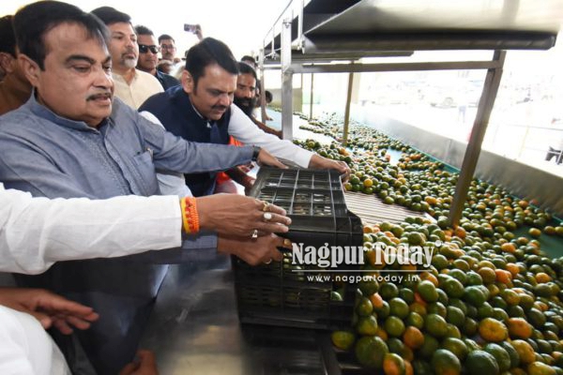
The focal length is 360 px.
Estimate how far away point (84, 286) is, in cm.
81.6
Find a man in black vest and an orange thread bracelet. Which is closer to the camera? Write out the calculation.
Man in black vest: pixel (220, 112), depth ~ 122.4 cm
Orange thread bracelet: pixel (190, 215), depth ~ 67.6 cm
Depths: 67.6 < 122.4
Answer: orange thread bracelet
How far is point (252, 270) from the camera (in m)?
0.782
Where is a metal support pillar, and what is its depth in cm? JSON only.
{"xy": [477, 137], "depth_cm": 137.0}
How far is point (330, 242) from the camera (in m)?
0.740
